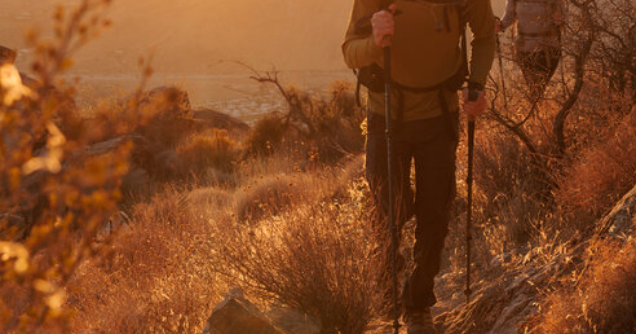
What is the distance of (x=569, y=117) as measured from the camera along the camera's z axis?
7.96 meters

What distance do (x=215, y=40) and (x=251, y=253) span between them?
224 feet

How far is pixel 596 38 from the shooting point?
7618mm

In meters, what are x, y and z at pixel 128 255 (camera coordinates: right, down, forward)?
(-1.73, 0.80, 7.60)

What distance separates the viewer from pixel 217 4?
76.2 metres

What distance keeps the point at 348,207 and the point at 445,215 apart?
4.89 feet

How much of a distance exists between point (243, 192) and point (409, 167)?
5762 millimetres

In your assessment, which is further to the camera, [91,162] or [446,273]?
[446,273]

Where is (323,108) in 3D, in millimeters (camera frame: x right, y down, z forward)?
(100, -1129, 15900)

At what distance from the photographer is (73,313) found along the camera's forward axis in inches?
81.0

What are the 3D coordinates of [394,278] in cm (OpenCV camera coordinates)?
(40, 59, 457)

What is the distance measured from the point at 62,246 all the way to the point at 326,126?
42.3 feet

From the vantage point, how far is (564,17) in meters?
7.80

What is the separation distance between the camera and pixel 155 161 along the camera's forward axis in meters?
15.0

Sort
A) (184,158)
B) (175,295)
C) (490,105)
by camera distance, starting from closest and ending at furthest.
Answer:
(175,295)
(490,105)
(184,158)

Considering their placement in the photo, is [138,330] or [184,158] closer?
[138,330]

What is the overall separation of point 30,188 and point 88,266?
3.08 meters

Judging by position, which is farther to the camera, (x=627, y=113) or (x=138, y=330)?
(x=627, y=113)

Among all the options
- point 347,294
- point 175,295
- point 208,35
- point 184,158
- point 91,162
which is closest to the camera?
point 91,162

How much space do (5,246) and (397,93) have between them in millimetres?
2988

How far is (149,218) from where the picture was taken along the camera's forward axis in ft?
28.6

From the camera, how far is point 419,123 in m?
4.56

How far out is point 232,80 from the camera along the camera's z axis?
6297 cm
